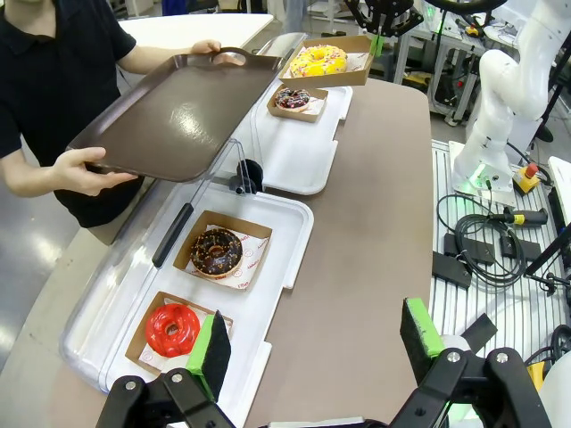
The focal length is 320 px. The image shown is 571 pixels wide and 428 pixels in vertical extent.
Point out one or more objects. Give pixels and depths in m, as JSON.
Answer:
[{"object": "tray", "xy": [170, 111], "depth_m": 0.533}]

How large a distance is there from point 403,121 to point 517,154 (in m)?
1.692

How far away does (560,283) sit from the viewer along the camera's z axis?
619 millimetres

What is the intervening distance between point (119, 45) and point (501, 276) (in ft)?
3.565

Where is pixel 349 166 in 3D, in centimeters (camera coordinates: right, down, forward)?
(14.7, -12.0, 72.2)

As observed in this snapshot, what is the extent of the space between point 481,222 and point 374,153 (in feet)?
1.235

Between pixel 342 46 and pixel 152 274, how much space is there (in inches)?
21.02

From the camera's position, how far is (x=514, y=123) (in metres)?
1.669

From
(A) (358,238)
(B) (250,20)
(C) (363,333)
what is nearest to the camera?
(C) (363,333)

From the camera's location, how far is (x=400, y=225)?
0.628 m

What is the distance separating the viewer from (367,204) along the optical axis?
658 mm

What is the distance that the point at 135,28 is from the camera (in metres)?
1.427

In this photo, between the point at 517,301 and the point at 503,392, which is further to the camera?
the point at 517,301

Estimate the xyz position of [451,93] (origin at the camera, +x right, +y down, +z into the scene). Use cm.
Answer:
(132.4, -100.0, 221.3)

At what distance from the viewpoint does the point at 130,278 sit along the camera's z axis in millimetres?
547

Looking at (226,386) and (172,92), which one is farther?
(172,92)

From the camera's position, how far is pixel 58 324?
129.0 centimetres

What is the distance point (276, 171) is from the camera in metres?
0.698
